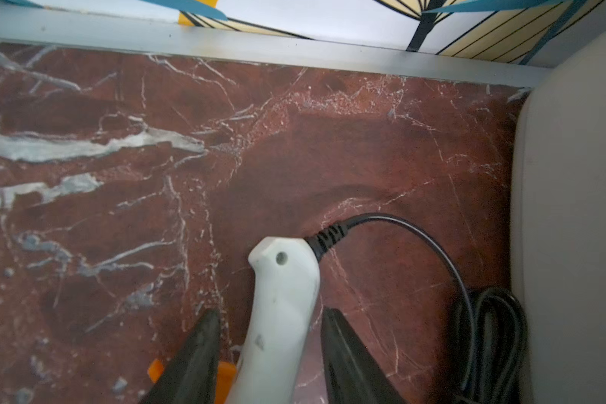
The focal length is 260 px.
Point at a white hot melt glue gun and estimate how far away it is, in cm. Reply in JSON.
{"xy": [281, 304], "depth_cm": 9.3}
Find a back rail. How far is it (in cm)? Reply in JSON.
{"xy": [262, 43], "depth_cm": 16.0}
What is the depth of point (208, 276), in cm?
11.2
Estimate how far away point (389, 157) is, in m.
0.15
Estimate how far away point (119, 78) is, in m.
0.12
